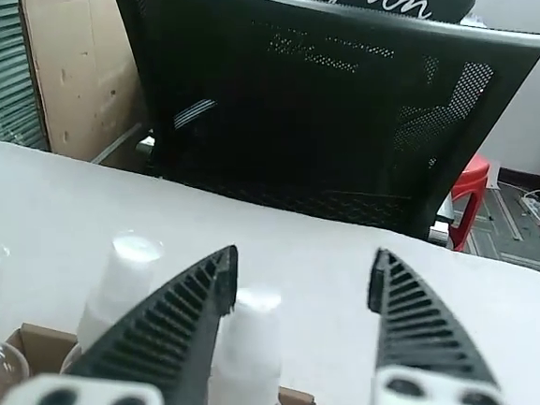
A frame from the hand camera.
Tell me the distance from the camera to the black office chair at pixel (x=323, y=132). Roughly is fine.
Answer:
The photo places the black office chair at pixel (x=323, y=132) at a depth of 52 centimeters.
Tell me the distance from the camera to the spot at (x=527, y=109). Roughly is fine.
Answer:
The photo places the spot at (x=527, y=109) at a depth of 208 centimeters.
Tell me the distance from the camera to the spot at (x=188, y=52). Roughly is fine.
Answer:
The photo places the spot at (x=188, y=52) at a depth of 49 centimeters.
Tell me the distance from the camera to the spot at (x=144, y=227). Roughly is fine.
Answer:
The photo places the spot at (x=144, y=227) at a depth of 37 centimeters.
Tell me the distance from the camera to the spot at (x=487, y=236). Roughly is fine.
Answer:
The photo places the spot at (x=487, y=236) at a depth of 183 centimeters.
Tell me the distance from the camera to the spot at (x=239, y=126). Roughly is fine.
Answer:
The photo places the spot at (x=239, y=126) at a depth of 55 centimeters.
